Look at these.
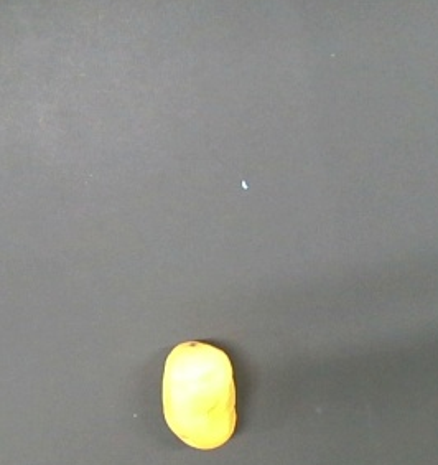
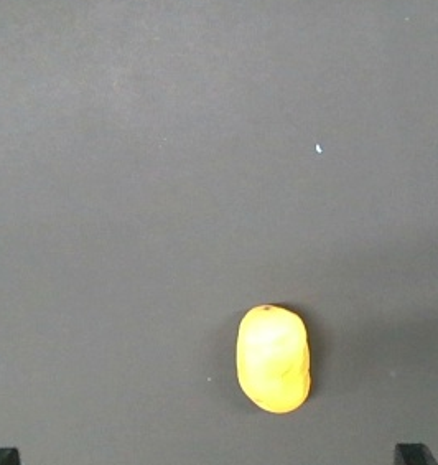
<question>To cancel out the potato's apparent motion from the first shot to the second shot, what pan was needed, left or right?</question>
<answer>right</answer>
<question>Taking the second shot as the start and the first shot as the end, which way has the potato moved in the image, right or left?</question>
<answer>left</answer>
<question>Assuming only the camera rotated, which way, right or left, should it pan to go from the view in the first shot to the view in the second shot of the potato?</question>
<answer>left</answer>
